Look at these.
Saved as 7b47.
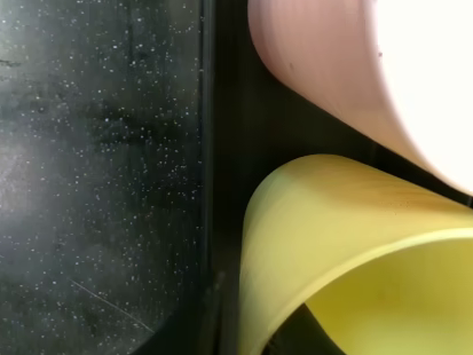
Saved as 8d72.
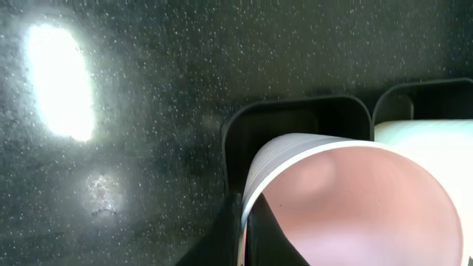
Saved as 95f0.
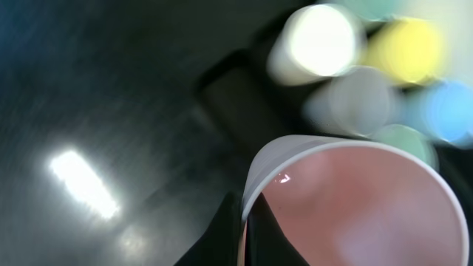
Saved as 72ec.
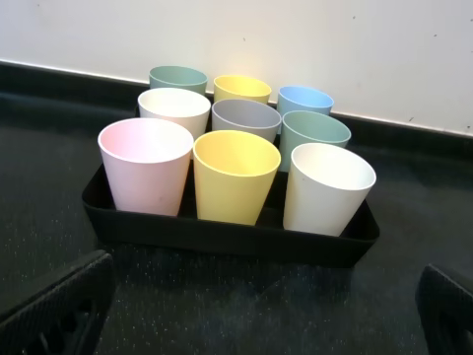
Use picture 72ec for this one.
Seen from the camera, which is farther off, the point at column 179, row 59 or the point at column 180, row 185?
the point at column 179, row 59
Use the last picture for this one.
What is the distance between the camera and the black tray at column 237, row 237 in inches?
10.8 inches
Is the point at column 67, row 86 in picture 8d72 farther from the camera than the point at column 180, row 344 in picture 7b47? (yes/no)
yes
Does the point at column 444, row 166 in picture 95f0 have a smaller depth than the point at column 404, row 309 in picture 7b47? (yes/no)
no
